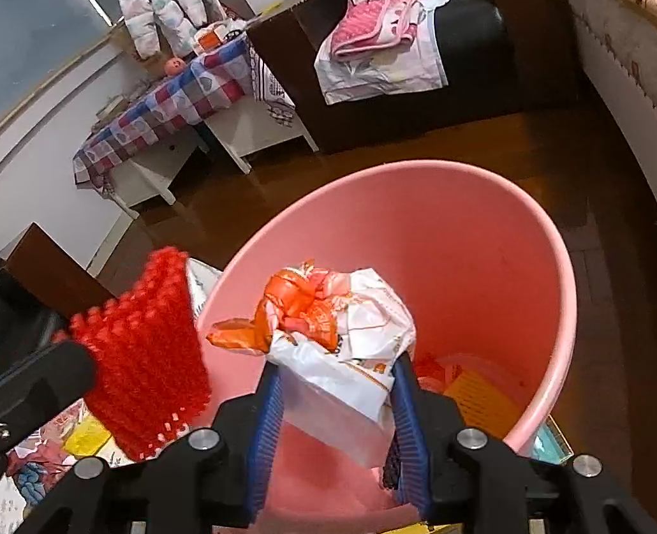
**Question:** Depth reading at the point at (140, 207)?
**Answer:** 208.1cm

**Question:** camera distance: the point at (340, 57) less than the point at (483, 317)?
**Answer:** No

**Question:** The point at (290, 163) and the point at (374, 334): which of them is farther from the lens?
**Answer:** The point at (290, 163)

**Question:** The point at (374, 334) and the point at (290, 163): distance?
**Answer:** 147.6cm

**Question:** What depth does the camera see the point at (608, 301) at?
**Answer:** 60.0cm

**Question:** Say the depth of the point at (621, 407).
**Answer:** 47.9cm

